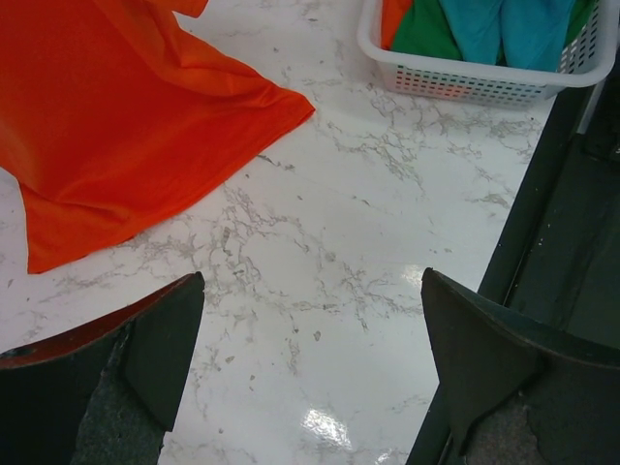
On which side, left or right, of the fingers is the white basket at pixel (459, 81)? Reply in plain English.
Right, no doubt.
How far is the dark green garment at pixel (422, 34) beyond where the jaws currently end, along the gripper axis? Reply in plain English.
374 mm from the fingertips.
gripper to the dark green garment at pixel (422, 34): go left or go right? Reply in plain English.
Right, judging by the image.
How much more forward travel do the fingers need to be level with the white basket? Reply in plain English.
Estimated 339 mm.
